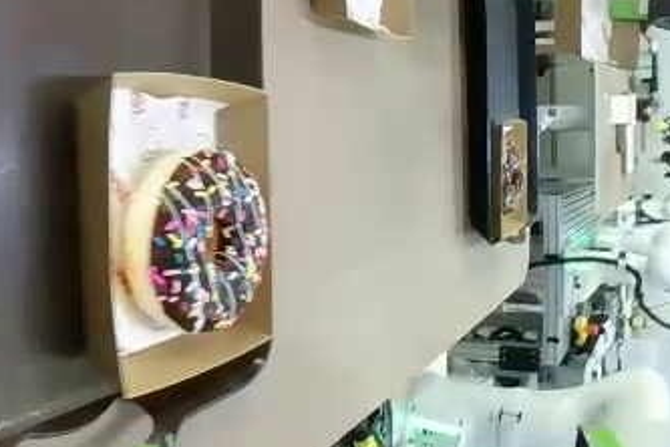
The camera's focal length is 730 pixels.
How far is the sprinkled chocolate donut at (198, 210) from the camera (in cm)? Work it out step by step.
Actual size ≈ 8.7 cm
Opposite edges: (195, 154), (195, 331)
Size in pixels = 331 − 154 = 177 px
Depth = focal length × actual size / size in pixels = 730 × 8.7 / 177 = 35.9 cm
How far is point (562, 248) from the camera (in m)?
2.663
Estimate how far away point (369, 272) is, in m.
0.622
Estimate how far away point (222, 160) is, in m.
0.362
